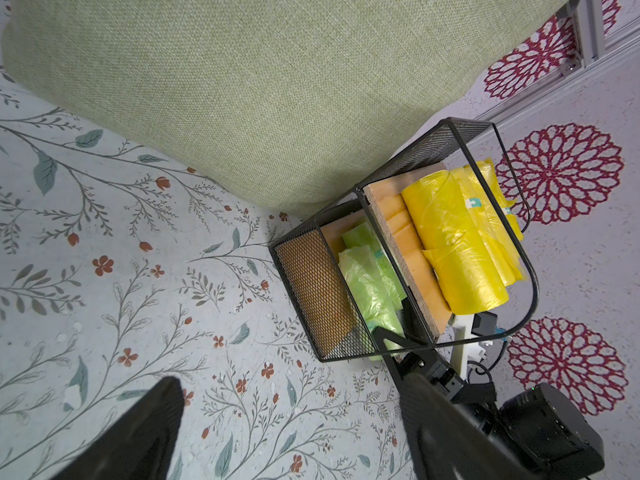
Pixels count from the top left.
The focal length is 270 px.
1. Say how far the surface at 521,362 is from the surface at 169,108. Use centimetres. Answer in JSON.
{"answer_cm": 79.0}
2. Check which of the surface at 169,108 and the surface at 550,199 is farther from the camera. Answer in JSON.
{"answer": "surface at 550,199"}
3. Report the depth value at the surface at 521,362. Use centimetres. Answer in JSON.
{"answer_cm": 63.3}
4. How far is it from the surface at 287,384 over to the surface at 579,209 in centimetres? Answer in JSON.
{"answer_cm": 67.2}
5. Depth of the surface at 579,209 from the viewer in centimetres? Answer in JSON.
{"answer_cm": 59.7}
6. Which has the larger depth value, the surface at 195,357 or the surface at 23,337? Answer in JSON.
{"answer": "surface at 195,357"}
